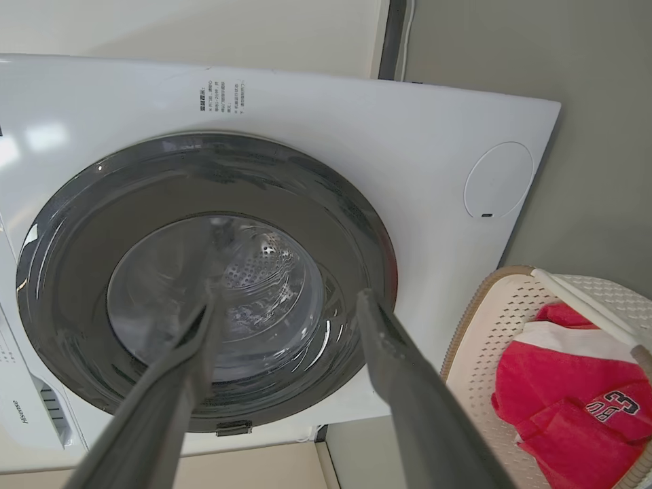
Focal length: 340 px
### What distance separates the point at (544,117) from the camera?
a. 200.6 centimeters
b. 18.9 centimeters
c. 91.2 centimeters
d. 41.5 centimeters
d

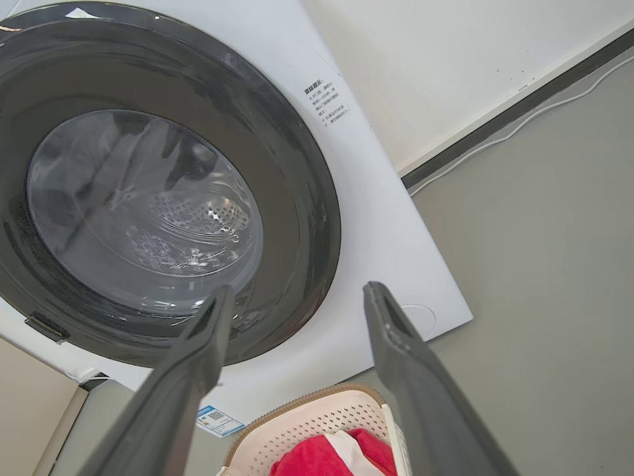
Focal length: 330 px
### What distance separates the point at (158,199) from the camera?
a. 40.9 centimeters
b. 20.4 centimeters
a

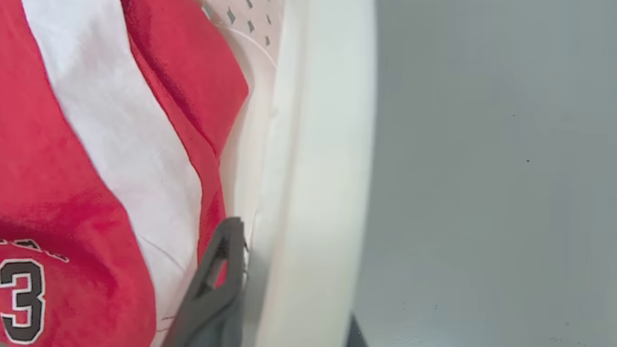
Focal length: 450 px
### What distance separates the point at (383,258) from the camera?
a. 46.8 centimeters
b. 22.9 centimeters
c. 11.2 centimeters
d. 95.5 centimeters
b

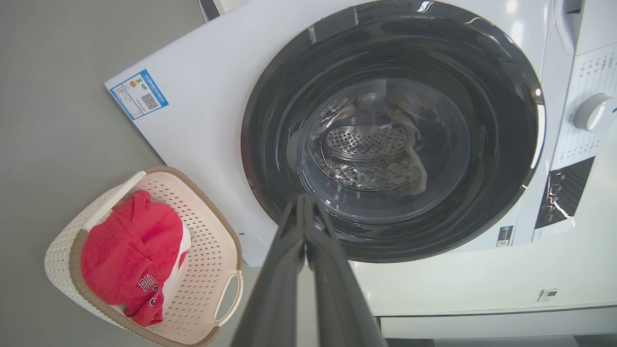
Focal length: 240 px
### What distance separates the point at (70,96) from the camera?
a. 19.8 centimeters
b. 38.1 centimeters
b

